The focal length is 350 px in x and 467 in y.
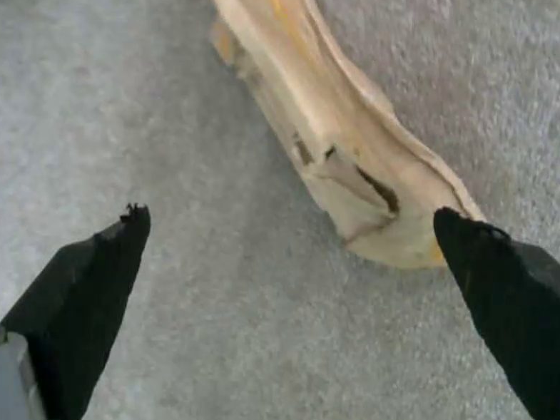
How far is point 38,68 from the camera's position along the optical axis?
0.825ft

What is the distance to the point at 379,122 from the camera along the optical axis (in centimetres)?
18.3

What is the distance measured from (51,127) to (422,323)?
274 millimetres

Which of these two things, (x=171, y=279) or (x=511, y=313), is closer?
(x=511, y=313)

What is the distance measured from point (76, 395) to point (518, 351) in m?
0.108

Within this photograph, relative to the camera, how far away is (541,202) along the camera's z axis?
201 mm

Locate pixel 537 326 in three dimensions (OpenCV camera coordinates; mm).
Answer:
(60, 21, 83)

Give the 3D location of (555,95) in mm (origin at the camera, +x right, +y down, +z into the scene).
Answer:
(154, -48, 201)

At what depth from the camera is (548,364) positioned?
0.263ft

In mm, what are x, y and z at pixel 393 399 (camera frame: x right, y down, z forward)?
(68, 86, 210)

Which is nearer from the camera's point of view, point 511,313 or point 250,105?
point 511,313

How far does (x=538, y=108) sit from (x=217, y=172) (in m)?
0.191

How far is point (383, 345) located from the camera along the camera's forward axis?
0.212m

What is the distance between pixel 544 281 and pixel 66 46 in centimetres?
29.2

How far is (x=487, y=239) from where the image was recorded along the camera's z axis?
10.1 cm

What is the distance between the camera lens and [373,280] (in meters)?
0.214

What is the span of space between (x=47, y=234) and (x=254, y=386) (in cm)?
17.1

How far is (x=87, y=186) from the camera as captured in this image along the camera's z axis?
9.58 inches

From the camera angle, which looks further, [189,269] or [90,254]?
[189,269]

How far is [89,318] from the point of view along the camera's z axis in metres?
0.084

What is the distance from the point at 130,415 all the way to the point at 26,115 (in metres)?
0.183

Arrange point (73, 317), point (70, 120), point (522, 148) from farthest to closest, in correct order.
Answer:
point (70, 120)
point (522, 148)
point (73, 317)

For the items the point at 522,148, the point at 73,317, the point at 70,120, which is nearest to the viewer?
the point at 73,317
